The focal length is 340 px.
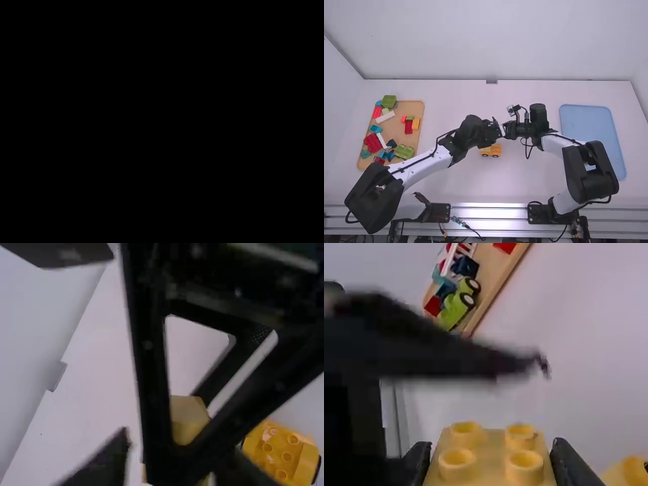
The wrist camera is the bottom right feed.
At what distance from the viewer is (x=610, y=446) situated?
0.250m

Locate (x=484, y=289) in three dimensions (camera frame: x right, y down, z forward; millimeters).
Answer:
(-3, -111, 495)

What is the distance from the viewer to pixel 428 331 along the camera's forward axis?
0.378ft

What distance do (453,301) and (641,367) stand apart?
29.1cm

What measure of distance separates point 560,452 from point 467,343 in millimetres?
44

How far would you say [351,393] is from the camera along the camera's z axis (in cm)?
12.9

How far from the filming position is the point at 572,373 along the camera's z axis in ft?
1.002

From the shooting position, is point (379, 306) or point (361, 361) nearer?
point (361, 361)

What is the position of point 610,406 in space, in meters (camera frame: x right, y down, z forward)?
(0.096, 0.032, 0.261)

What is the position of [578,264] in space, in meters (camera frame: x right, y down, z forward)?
(0.099, -0.107, 0.351)

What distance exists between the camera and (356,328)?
0.089m

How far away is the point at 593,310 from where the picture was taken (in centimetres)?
31.1

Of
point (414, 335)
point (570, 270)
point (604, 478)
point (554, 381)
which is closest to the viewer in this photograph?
point (414, 335)

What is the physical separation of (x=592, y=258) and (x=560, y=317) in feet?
0.227

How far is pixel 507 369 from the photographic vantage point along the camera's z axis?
86 millimetres

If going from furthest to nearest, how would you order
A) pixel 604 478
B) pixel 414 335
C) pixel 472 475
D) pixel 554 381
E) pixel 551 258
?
pixel 551 258 > pixel 554 381 > pixel 604 478 > pixel 414 335 > pixel 472 475

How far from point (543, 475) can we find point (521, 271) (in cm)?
39.2

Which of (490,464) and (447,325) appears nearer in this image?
(490,464)

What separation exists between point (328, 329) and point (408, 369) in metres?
0.023

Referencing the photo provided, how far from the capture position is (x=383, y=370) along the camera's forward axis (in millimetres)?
85

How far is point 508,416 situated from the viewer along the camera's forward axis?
0.358 m

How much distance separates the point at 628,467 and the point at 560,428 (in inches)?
3.75

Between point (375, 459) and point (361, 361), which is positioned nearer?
point (361, 361)
